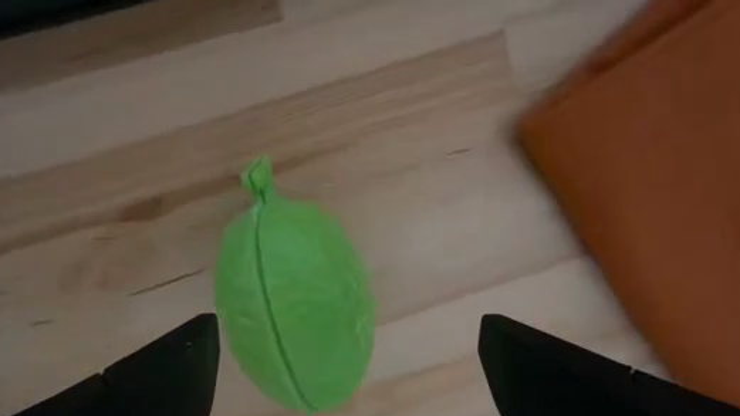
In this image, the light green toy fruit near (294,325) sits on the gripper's left.
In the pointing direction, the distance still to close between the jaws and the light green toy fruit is 2.2 cm.
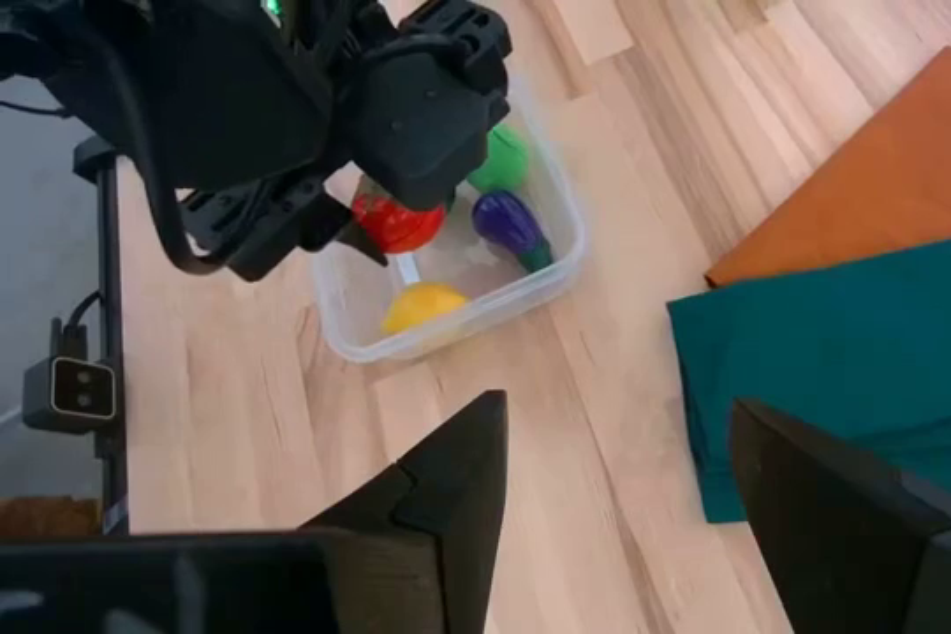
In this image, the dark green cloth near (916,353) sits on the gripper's right.
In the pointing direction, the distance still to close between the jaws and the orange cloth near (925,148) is 28.1 cm.
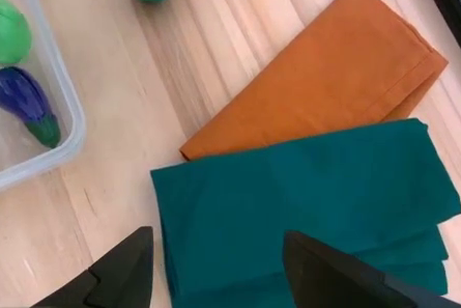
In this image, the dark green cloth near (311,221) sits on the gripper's right.
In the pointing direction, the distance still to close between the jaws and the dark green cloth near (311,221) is 14.8 cm.
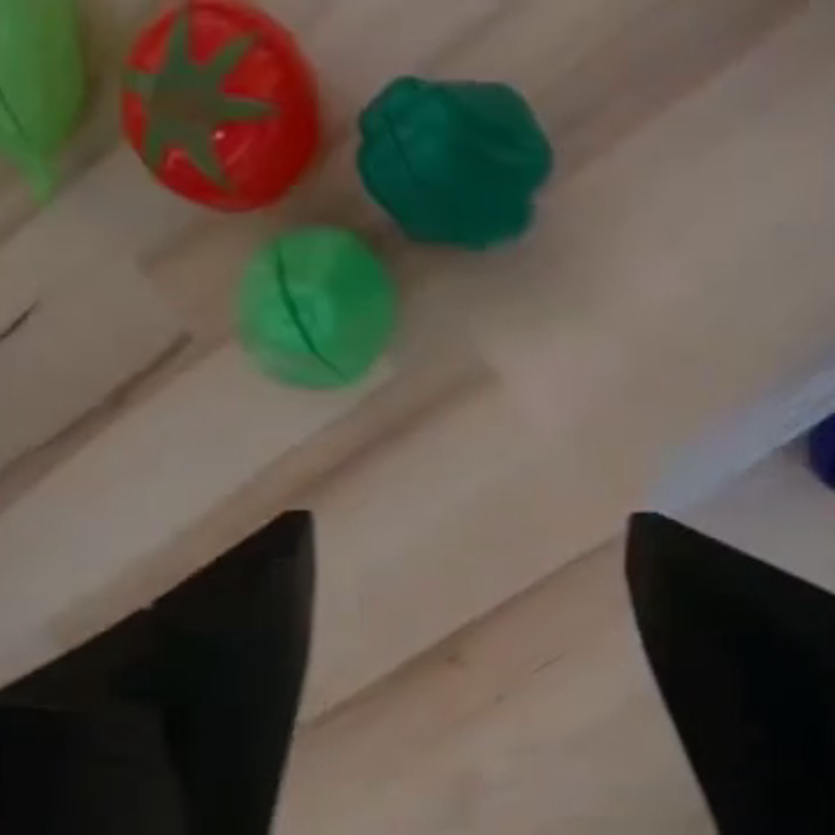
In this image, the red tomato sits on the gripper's left.
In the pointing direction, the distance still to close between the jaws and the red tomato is 11.0 cm.
